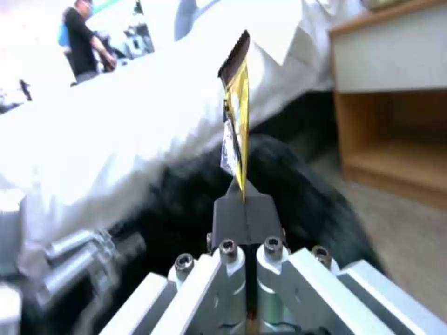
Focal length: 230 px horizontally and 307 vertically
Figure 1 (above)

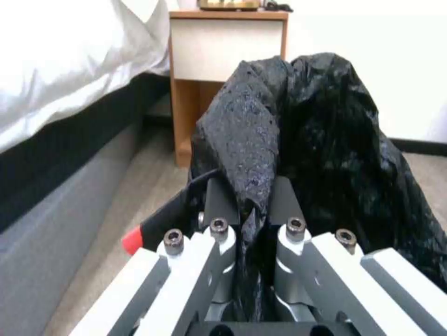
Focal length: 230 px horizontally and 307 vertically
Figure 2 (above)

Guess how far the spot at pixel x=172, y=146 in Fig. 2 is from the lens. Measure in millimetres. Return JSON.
{"value_mm": 1092}
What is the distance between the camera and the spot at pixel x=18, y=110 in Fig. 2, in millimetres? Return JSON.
{"value_mm": 345}
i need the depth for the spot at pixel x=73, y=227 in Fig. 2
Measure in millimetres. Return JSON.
{"value_mm": 551}
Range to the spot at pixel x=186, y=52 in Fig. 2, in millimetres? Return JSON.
{"value_mm": 777}
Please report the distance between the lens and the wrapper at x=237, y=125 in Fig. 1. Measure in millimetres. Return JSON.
{"value_mm": 136}
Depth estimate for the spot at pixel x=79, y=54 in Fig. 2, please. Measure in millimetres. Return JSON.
{"value_mm": 440}
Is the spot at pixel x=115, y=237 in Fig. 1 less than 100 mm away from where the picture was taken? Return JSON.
{"value": false}
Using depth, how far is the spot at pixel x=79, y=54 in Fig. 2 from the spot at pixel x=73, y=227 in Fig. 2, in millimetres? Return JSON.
{"value_mm": 307}
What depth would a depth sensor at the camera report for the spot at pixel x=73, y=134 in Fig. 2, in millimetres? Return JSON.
{"value_mm": 514}
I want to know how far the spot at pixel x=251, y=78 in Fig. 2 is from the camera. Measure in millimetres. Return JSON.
{"value_mm": 138}
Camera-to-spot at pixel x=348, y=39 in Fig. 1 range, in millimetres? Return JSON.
{"value_mm": 709}
